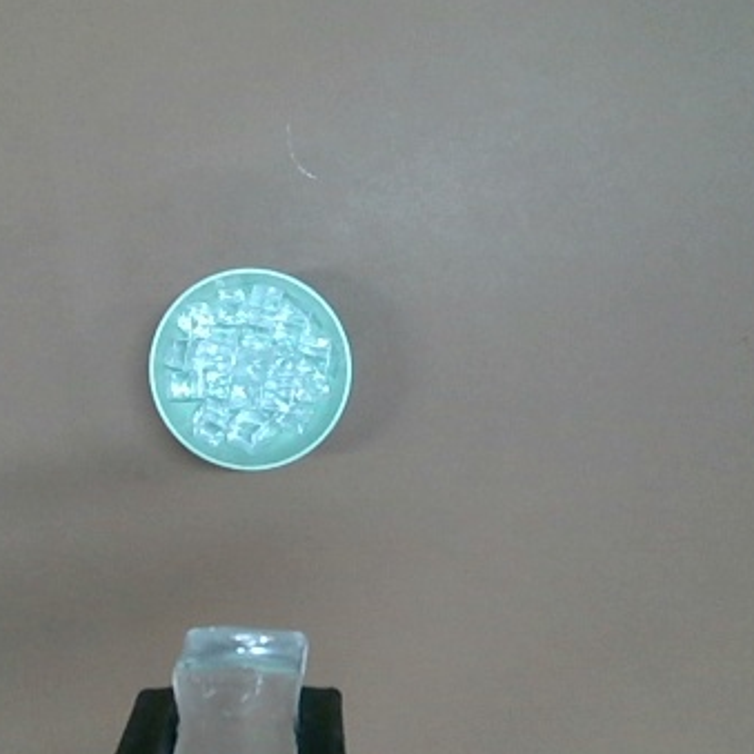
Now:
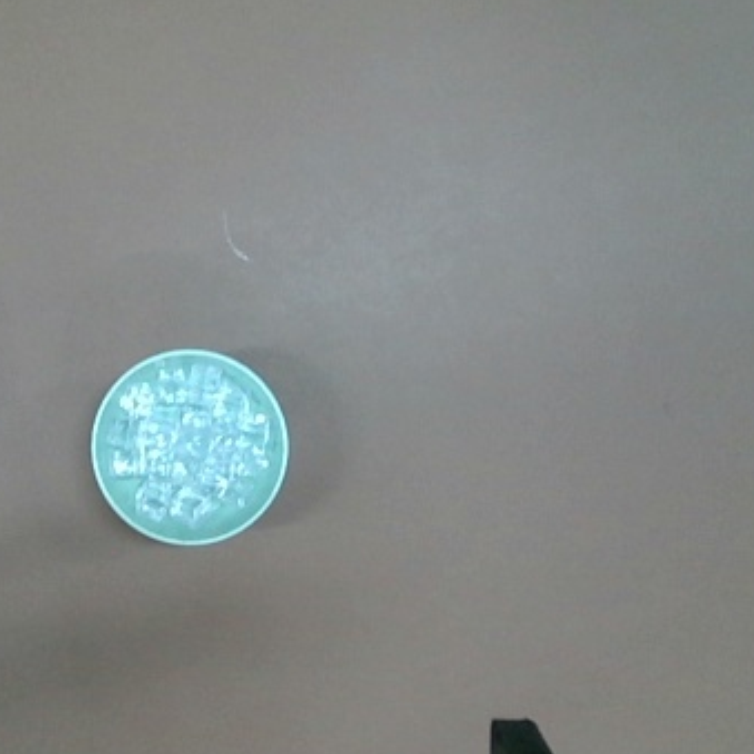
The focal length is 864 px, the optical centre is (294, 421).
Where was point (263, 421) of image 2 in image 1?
[325, 345]
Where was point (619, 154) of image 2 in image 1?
[710, 67]
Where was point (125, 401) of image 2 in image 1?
[183, 321]
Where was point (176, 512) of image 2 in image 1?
[234, 437]
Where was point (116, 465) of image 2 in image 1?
[174, 388]
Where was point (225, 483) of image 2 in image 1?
[285, 408]
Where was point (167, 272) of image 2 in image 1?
[228, 188]
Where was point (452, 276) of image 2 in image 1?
[526, 197]
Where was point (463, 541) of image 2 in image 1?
[527, 474]
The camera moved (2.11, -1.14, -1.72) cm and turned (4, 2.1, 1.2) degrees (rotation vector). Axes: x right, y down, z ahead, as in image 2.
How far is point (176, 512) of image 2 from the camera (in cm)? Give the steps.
In image 1: (234, 437)
Lens distortion: small
Without the rotation = (234, 437) rotated by (-4, -2.1, -1.2) degrees = (203, 499)
Shift in x = 203 − 176 = 27 px
Pixels from centre = 203 − 294 = -91 px
Depth = (focal length × move right − pixels from centre × move ahead) / shift = (864 × 2.11 − (-91) × (-1.72)) / 27 = (1823.04 − 156.52) / 27 = 1666.52 / 27 = 61.7 cm
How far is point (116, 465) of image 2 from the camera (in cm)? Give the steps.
In image 1: (174, 388)
Lens distortion: small
Without the rotation = (174, 388) rotated by (-4, -2.1, -1.2) degrees = (142, 451)
Shift in x = 142 − 116 = 26 px
Pixels from centre = 142 − 294 = -152 px
Depth = (focal length × move right − pixels from centre × move ahead) / shift = (864 × 2.11 − (-152) × (-1.72)) / 26 = (1823.04 − 261.44) / 26 = 1561.6 / 26 = 60.1 cm
